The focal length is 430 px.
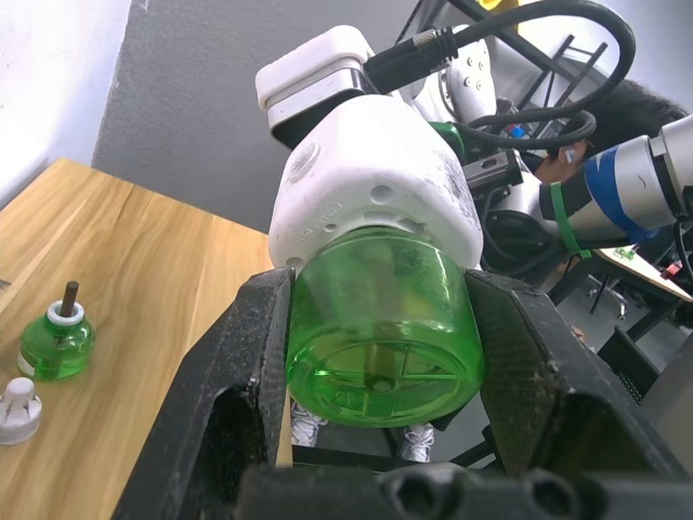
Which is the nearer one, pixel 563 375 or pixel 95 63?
pixel 563 375

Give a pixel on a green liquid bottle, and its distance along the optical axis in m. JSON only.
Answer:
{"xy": [382, 324], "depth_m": 0.081}

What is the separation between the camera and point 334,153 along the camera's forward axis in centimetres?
10.5

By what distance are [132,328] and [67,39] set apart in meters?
0.277

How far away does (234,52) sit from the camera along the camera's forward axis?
21.55 inches

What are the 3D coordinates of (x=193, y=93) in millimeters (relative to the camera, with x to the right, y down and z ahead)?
(-205, -223, 563)

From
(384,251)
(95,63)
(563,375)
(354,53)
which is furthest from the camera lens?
(95,63)

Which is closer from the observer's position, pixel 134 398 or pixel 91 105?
pixel 134 398

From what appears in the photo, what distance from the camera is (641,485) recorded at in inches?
2.17

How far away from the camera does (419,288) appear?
8.6cm

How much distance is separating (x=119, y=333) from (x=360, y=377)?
0.239 meters

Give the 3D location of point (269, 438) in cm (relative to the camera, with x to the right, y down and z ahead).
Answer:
(-1.3, 2.8, 6.8)

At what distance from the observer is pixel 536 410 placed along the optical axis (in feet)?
0.217

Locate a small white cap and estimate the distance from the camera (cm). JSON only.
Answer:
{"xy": [17, 410], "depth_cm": 19.1}

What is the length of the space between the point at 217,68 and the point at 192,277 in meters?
0.334

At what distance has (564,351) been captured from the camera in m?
0.067

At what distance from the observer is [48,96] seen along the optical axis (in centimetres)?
36.5

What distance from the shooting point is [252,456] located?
0.067m

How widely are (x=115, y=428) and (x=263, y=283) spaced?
19.4cm
